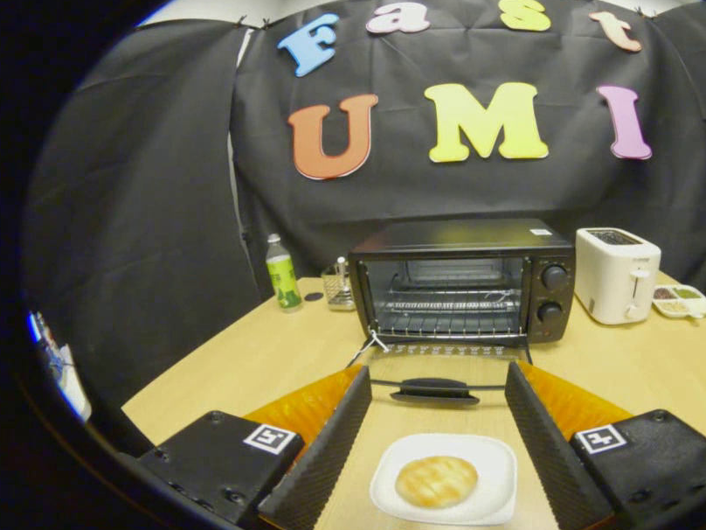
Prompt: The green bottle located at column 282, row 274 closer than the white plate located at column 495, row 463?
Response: No

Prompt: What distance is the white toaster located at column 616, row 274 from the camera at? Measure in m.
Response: Approx. 0.300m

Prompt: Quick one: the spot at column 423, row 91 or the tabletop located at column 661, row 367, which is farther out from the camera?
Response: The spot at column 423, row 91

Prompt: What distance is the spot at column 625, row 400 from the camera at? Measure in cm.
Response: Approx. 18.4cm

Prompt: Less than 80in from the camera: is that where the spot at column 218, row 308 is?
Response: Yes

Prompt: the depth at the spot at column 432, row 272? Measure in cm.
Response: Approx. 61.0cm

